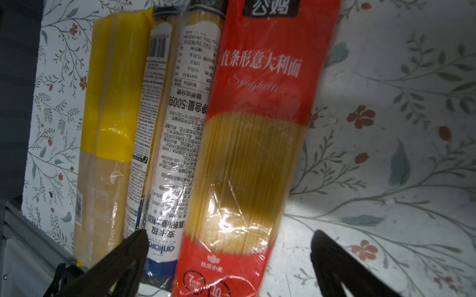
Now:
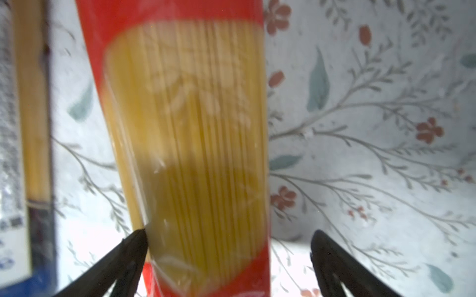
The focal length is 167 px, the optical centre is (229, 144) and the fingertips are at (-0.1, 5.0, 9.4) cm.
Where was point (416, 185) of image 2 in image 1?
out of view
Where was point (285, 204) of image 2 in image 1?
[367, 255]
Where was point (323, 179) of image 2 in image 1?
[405, 242]
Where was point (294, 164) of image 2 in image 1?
[375, 224]
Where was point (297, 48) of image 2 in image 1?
[380, 138]
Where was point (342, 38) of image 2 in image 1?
[422, 134]
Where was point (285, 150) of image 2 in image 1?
[368, 211]
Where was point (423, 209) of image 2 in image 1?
out of view
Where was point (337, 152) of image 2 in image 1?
[420, 221]
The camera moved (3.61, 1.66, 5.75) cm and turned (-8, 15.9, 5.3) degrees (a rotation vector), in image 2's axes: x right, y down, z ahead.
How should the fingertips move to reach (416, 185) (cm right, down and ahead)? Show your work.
In image 1: out of view, so can't triangulate
Depth: about 9.9 cm
Right of the camera: about 11.1 cm
Down from the camera: about 2.2 cm
From the fingertips = (right, down, depth) - fingertips = (11.1, 2.2, 9.9) - (-0.1, 5.0, 9.4) = (11.2, -2.8, 0.5) cm
Between the fingers? no
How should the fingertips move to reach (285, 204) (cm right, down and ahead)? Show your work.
In image 1: (367, 255)
Lens distortion: small
Without the rotation = (367, 255) rotated by (8, -15.9, -5.3) degrees = (303, 202)
Parallax in x = 303 - 285 = 18 px
Pixels from centre = 303 - 229 = 74 px
Depth = (focal length * move right - pixels from centre * move ahead) / parallax = (167 * 3.61 - 74 * 5.75) / 18 = (602.87 - 425.5) / 18 = 177.37 / 18 = 9.9 cm
Right of the camera: about 3.3 cm
Down from the camera: about 3.3 cm
From the fingertips = (right, down, depth) - fingertips = (3.3, 3.3, 9.9) - (-0.1, 5.0, 9.4) = (3.4, -1.7, 0.5) cm
Between the fingers? maybe
